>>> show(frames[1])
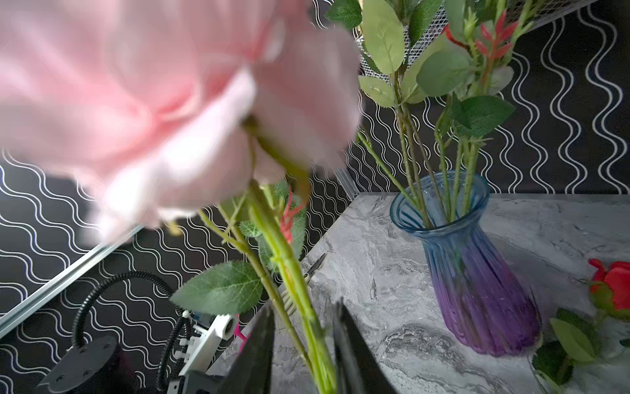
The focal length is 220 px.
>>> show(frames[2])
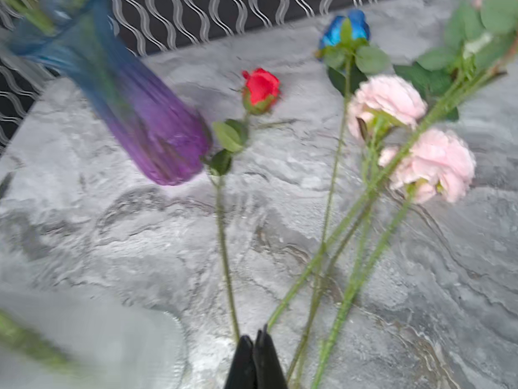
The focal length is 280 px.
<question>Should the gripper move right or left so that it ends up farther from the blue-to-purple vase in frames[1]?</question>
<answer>left</answer>
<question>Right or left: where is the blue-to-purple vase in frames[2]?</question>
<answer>left</answer>
